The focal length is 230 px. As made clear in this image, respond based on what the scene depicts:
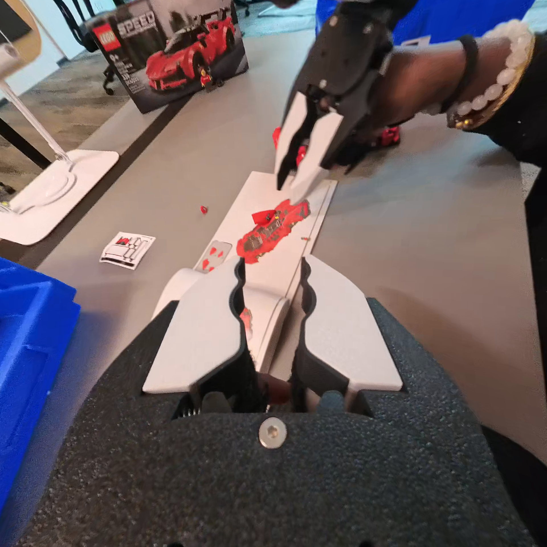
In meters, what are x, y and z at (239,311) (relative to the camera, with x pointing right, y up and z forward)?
(-0.016, -0.018, 0.106)

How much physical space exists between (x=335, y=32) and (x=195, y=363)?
0.255 metres

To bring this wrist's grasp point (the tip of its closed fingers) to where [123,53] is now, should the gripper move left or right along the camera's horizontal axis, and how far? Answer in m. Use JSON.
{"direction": "left", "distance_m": 0.282}

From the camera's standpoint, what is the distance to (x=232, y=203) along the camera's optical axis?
1.043 ft

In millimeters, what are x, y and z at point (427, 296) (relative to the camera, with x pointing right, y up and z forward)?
(140, -21, 208)

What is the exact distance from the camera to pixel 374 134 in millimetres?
225

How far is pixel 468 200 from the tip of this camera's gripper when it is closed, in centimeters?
24.5

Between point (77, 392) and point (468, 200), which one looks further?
point (468, 200)

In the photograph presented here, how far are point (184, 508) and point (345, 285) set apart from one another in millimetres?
84

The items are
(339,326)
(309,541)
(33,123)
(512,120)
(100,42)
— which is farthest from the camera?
(100,42)

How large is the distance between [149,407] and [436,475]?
64 mm

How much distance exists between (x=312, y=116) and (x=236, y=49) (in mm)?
430

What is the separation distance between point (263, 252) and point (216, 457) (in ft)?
0.750

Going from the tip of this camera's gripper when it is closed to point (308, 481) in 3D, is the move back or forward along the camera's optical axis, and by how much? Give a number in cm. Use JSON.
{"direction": "back", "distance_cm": 10.2}

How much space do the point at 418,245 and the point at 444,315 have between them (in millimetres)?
74

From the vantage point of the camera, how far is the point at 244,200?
1.034 feet

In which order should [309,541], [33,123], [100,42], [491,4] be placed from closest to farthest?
[309,541] < [491,4] < [33,123] < [100,42]

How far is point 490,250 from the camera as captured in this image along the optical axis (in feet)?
0.713

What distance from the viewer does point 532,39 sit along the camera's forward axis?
6.96 inches

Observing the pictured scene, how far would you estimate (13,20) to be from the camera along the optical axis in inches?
12.50

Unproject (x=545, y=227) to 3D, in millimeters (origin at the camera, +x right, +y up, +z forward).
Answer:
(262, 44, 221)

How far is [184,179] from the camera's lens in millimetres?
365

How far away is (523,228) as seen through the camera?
22.1 centimetres

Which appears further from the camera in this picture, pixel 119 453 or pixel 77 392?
pixel 77 392

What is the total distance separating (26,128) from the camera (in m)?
2.475

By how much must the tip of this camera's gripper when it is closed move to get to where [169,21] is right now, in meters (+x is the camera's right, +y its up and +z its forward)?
(-0.191, 0.454, 0.278)

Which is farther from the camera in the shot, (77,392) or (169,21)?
(169,21)
